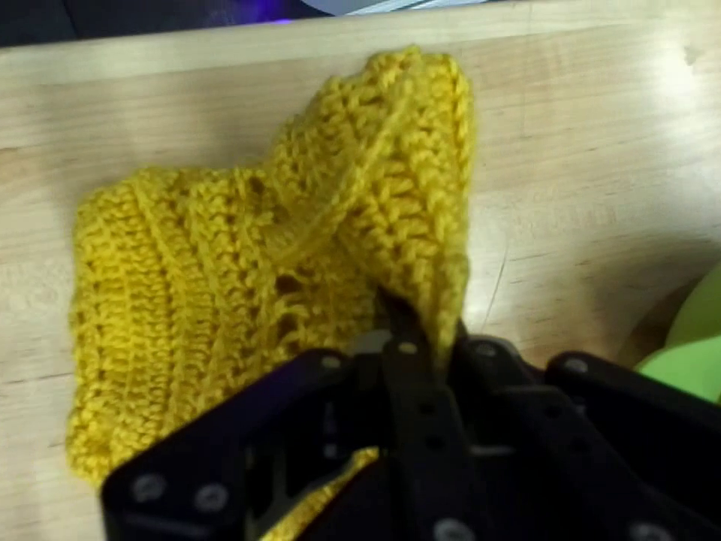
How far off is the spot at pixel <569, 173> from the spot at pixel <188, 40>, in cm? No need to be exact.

20

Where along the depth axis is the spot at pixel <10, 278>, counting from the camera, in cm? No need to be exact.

23

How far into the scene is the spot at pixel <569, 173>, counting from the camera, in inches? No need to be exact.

12

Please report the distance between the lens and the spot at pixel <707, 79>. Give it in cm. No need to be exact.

31

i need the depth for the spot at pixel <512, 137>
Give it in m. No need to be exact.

0.29

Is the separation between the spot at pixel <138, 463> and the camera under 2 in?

Nope

